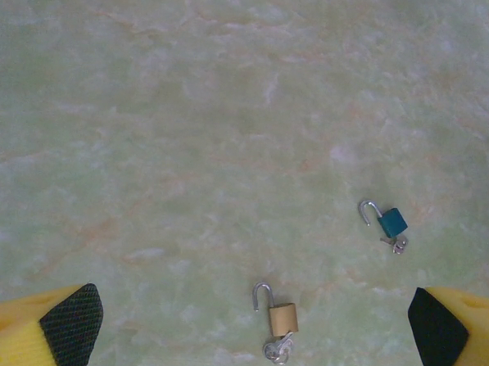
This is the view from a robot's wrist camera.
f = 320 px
If you cropped rows off the top of the photo one at a time, which of the blue padlock at pixel 393,224 or the tan padlock at pixel 282,314 would disappear first?
the blue padlock

Sweeping your gaze from the left side of the picture, which of the tan padlock at pixel 282,314 or the blue padlock at pixel 393,224 would you notice earlier?
the tan padlock

If you stuck a marker halfway between the blue padlock at pixel 393,224 and the tan padlock at pixel 282,314, which side of the marker would the tan padlock at pixel 282,314 be on, right or left?
left

If the gripper ignored the item closer to the image's top edge, which of the tan padlock at pixel 282,314 or the blue padlock at pixel 393,224 would it pick?
the tan padlock

